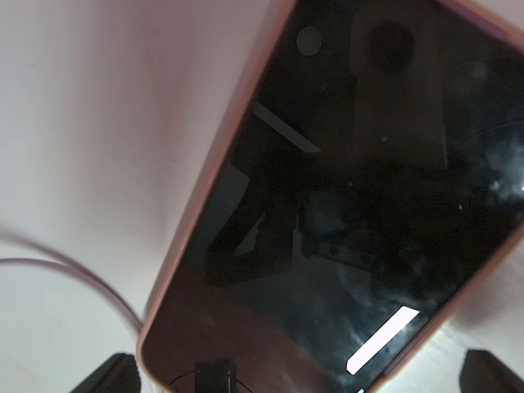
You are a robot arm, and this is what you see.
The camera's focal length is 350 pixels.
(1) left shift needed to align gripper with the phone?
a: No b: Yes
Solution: a: No
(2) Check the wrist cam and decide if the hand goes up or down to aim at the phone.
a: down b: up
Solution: b: up
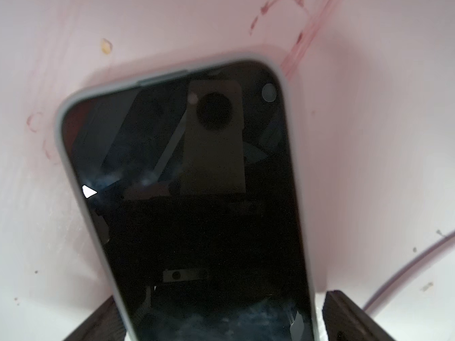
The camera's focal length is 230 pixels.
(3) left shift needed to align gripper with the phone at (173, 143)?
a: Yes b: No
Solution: a: Yes
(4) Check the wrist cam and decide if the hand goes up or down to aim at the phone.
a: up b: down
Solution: a: up
